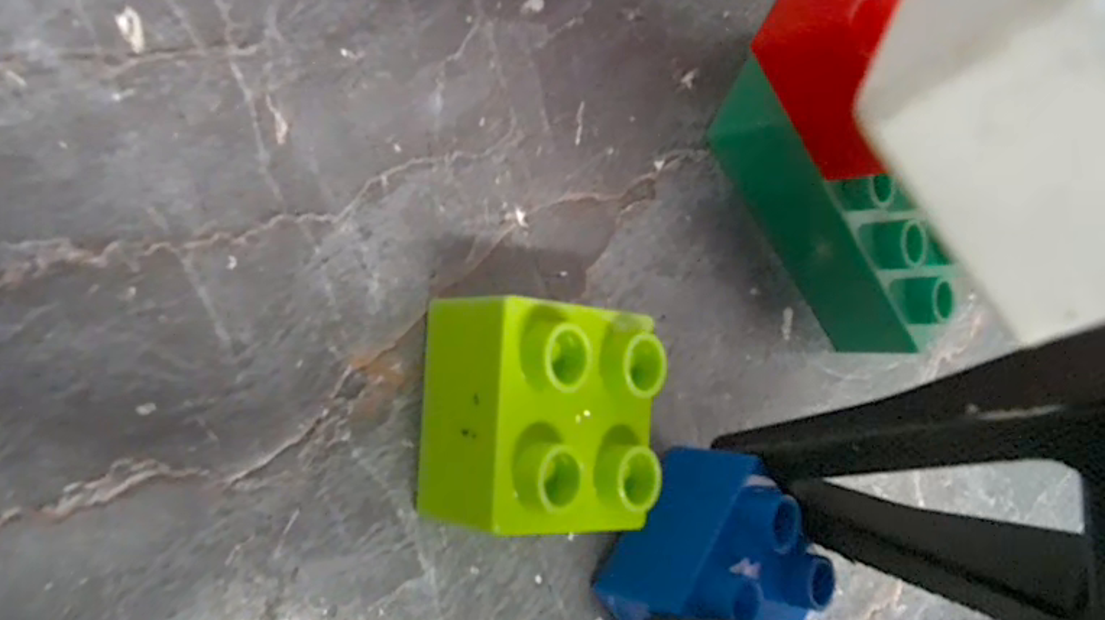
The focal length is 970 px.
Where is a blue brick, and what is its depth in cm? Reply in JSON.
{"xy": [720, 560], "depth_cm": 16.3}
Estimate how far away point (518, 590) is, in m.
0.162
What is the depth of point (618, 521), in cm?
14.8
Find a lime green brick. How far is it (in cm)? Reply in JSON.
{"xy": [537, 457], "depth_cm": 13.5}
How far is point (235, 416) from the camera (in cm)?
13.2
